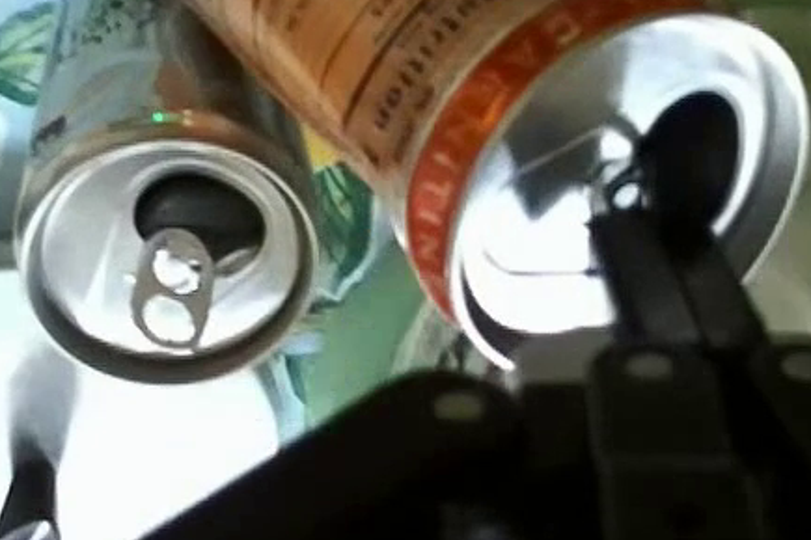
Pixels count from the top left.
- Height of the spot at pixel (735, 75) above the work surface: 8.4 in
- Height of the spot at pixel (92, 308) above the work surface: 6.0 in
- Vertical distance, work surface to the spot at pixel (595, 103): 8.6 in
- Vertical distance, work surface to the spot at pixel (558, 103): 8.6 in
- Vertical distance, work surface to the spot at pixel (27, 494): 1.6 in
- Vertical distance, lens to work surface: 14.3 in
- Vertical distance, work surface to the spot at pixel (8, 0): 0.0 in
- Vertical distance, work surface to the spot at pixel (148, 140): 5.8 in
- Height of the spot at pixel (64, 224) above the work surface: 5.9 in
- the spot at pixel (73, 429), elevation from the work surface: 0.9 in
